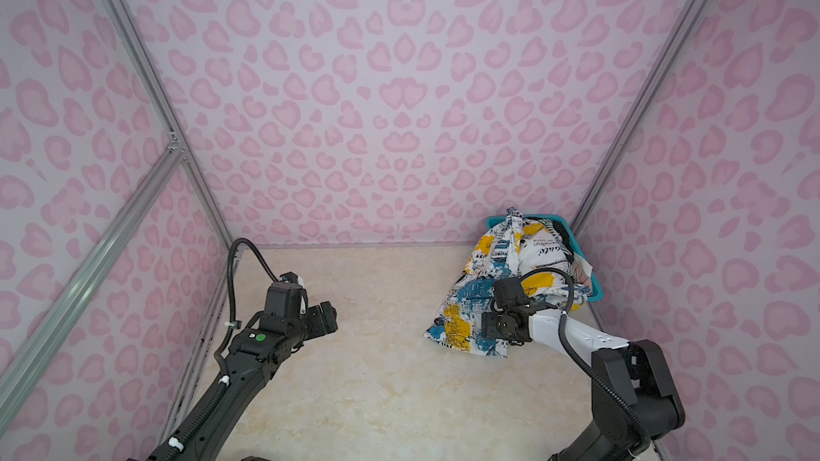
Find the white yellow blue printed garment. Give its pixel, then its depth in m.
(513, 247), 0.955 m
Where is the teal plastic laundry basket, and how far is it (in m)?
(490, 222), 1.159 m
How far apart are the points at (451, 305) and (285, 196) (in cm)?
61.8
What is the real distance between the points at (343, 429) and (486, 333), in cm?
41.7
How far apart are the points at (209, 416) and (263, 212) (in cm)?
82.5
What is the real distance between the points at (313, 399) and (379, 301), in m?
0.345
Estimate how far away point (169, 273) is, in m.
0.937
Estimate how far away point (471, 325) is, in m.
0.991
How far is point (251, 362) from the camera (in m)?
0.536
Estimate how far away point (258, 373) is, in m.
0.523
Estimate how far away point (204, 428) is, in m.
0.446
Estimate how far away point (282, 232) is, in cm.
122.5
